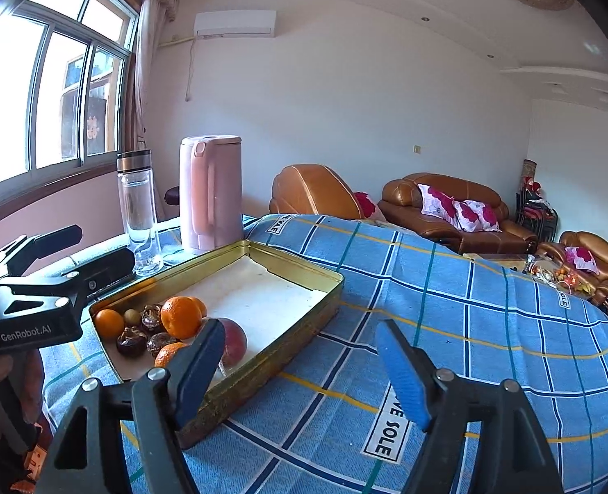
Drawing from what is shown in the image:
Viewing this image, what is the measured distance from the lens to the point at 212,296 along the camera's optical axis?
33.9 cm

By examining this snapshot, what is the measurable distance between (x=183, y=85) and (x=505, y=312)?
9.211 ft

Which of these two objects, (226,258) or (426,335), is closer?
(426,335)

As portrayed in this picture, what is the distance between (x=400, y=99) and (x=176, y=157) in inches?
98.50

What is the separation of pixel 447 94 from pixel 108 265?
3.529 meters

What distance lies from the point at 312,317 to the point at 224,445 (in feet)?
0.535

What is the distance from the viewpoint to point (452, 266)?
382 mm

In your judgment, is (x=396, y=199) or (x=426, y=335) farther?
(x=396, y=199)

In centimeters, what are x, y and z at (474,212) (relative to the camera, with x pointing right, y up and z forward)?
(190.5, 40.5, 231.9)

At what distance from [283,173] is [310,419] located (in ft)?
5.690

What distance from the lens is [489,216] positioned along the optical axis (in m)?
2.332

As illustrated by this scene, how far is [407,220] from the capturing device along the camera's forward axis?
2.168 meters

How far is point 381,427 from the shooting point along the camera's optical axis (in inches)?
6.90

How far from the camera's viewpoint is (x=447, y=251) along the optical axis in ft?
1.328

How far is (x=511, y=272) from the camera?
35.1cm

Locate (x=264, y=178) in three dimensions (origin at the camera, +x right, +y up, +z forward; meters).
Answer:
(-0.402, 0.703, 2.479)

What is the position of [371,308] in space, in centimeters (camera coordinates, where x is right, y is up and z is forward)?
(9.9, -8.9, 35.3)

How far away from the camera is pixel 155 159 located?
7.080 ft

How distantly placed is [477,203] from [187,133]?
3.274 m

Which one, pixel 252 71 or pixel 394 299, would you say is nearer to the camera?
pixel 394 299

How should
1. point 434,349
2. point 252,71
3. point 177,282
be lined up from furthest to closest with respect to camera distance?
point 252,71 → point 177,282 → point 434,349

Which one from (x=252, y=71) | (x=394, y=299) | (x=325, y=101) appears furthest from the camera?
(x=325, y=101)

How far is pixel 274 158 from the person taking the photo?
241.9 cm
